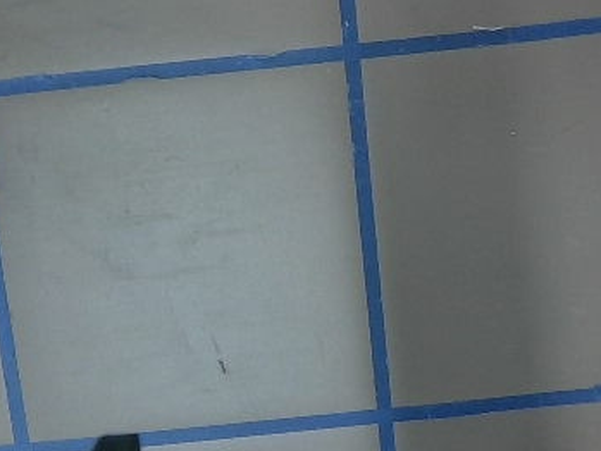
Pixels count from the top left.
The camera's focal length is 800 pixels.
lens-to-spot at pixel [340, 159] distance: 502 mm
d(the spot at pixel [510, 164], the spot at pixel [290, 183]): 140 mm
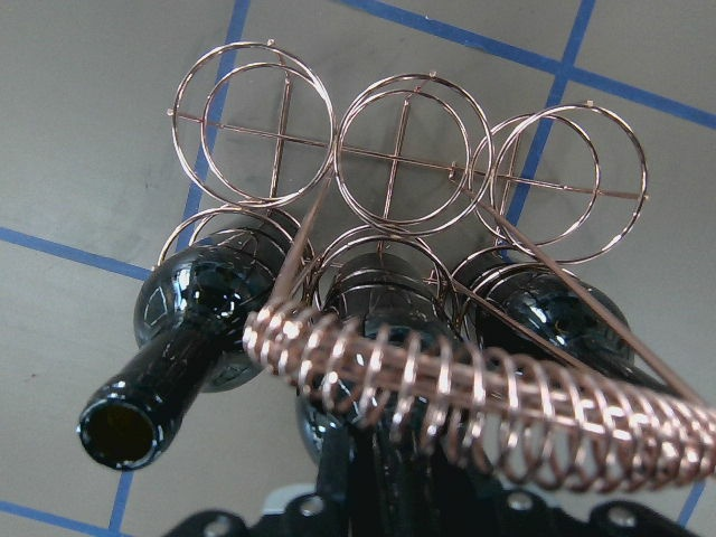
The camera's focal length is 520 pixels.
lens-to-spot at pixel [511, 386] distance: 101 mm
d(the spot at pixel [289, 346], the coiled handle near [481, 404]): 36 mm
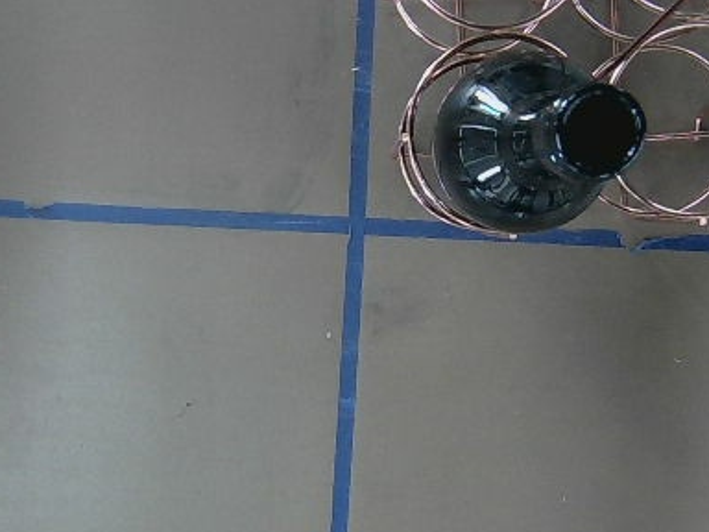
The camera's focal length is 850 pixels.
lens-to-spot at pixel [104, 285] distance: 495 mm
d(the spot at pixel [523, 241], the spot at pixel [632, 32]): 133 mm
